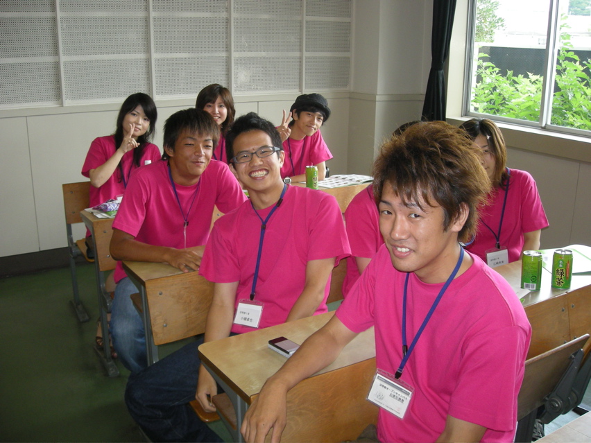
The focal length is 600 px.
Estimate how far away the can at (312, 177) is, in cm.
328.0
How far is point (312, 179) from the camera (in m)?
3.247
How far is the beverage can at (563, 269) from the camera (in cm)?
199.5
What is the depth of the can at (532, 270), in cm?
198.9
